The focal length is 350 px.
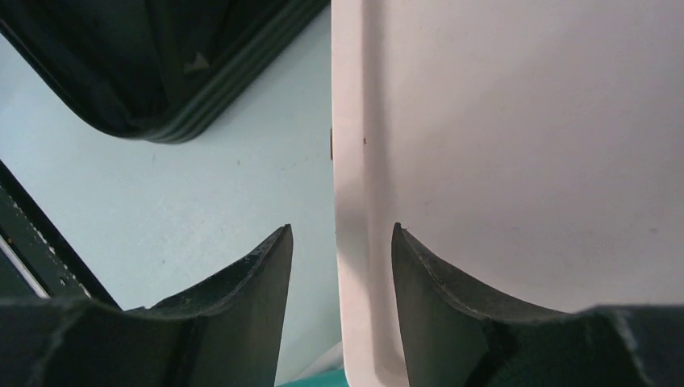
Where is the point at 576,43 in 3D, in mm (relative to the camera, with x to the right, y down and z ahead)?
(105, -68, 156)

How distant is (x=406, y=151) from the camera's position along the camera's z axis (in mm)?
165

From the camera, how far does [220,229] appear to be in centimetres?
43.1

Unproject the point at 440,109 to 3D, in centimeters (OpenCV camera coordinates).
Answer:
(4.5, -4.0, 16.3)

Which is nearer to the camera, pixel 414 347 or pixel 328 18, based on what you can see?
pixel 414 347

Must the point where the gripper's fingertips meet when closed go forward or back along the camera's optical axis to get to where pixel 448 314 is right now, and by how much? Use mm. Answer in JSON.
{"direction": "back", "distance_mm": 83}

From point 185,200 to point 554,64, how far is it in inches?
16.26

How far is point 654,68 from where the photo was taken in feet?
0.498

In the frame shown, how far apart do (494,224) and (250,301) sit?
0.404ft

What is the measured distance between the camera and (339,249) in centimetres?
16.2

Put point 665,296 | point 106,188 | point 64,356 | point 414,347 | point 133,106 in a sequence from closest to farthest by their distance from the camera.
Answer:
1. point 64,356
2. point 414,347
3. point 665,296
4. point 133,106
5. point 106,188

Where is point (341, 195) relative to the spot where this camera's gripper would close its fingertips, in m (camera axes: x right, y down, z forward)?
(0.000, -0.016, 0.012)

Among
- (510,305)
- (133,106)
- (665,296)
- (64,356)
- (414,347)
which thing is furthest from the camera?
(133,106)

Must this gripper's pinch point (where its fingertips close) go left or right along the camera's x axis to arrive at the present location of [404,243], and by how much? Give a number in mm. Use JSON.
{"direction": "right", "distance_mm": 22}

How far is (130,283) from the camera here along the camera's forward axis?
448 millimetres

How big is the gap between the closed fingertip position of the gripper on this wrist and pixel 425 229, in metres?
0.042

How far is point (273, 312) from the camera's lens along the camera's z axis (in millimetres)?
103

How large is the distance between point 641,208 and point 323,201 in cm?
30.5

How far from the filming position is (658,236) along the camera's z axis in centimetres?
15.2

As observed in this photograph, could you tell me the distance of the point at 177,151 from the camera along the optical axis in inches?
17.27

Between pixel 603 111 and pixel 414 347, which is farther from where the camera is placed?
pixel 603 111

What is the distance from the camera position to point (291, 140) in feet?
1.377

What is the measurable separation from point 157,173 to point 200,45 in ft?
0.555

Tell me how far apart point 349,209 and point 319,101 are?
11.13 inches

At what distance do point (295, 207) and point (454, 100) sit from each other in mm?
286

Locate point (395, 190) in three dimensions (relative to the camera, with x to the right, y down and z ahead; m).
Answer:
(0.024, -0.001, 0.165)
